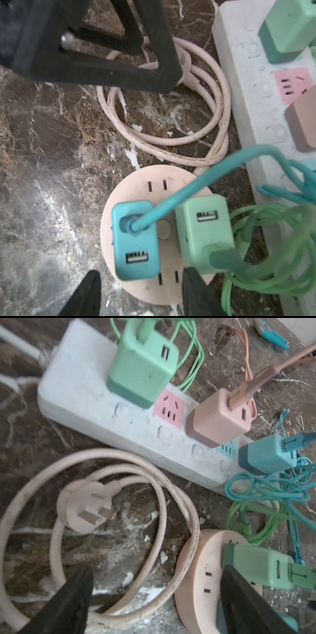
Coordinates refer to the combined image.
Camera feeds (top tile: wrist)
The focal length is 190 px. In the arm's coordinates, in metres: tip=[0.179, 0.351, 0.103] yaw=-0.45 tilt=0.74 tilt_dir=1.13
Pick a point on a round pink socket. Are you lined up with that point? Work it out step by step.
Round pink socket: at (153, 284)
Where the gripper would land if lowered straight down: (140, 275)
Error right in the image ≈ 0.009 m
Error up in the image ≈ -0.016 m
Image right, in the arm's axes = (cos(yaw), sin(yaw)) = (cos(-0.45), sin(-0.45)) = (0.900, -0.435)
Image up, in the arm's axes = (-sin(yaw), cos(yaw)) = (0.435, 0.900)
Move = error right × image right + error up × image up = 0.009 × (0.900, -0.435) + (-0.016) × (0.435, 0.900) = (0.001, -0.018) m
New position = tip + move = (0.179, 0.351) + (0.001, -0.018) = (0.180, 0.333) m
Length of the move = √(0.001² + (-0.018)²) = 0.018 m
Lined up (within 0.02 m)? 0.018 < 0.02, so yes
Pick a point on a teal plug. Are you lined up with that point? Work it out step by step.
Teal plug: at (135, 239)
Where the gripper would land if lowered straight down: (140, 275)
Error right in the image ≈ -0.002 m
Error up in the image ≈ 0.017 m
Image right, in the arm's axes = (cos(yaw), sin(yaw)) = (cos(-0.45), sin(-0.45)) = (0.900, -0.435)
Image up, in the arm's axes = (-sin(yaw), cos(yaw)) = (0.435, 0.900)
Move = error right × image right + error up × image up = -0.002 × (0.900, -0.435) + 0.017 × (0.435, 0.900) = (0.006, 0.016) m
New position = tip + move = (0.179, 0.351) + (0.006, 0.016) = (0.185, 0.367) m
Length of the move = √(0.006² + 0.016²) = 0.017 m
Lined up (within 0.02 m)? 0.017 < 0.02, so yes
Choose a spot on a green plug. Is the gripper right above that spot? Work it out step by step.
Green plug: at (205, 233)
Where the gripper would land if lowered straight down: (140, 275)
Error right in the image ≈ 0.036 m
Error up in the image ≈ 0.020 m
Image right, in the arm's axes = (cos(yaw), sin(yaw)) = (cos(-0.45), sin(-0.45)) = (0.900, -0.435)
Image up, in the arm's axes = (-sin(yaw), cos(yaw)) = (0.435, 0.900)
Move = error right × image right + error up × image up = 0.036 × (0.900, -0.435) + 0.020 × (0.435, 0.900) = (0.041, 0.002) m
New position = tip + move = (0.179, 0.351) + (0.041, 0.002) = (0.220, 0.353) m
Length of the move = √(0.041² + 0.002²) = 0.041 m
Lined up (within 0.02 m)? 0.041 ≥ 0.02, so no
